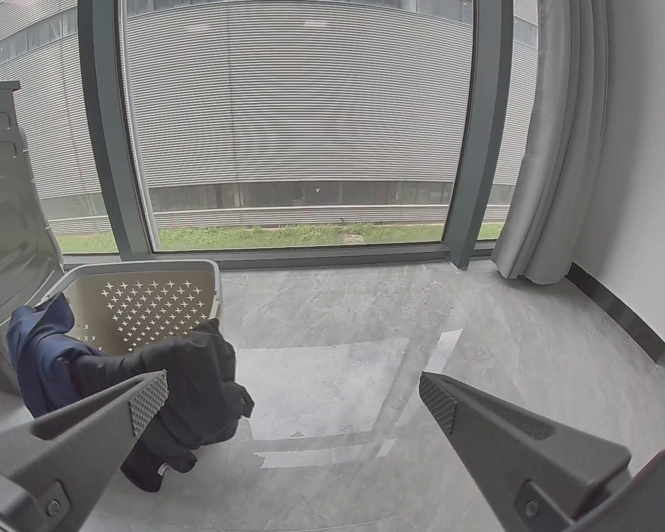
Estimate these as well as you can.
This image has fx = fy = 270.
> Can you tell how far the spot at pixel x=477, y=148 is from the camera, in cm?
104.1 cm
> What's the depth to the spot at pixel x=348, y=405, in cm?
67.1 cm
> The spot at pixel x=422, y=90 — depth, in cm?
96.9 cm
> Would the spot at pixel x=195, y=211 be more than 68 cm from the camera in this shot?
Yes
